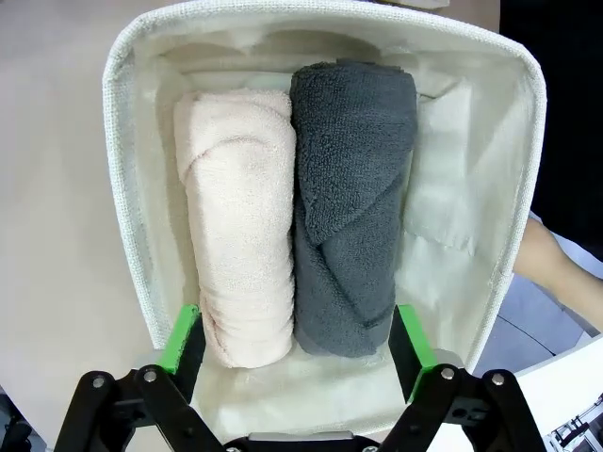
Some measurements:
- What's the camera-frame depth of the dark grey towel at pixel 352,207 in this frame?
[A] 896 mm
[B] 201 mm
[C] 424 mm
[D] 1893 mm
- [B]
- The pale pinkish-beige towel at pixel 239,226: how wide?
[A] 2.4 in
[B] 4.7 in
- [A]
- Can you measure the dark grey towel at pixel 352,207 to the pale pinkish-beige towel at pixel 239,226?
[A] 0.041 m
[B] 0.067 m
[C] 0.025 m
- [B]
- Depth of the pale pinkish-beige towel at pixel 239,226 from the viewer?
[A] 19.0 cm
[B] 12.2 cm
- [A]
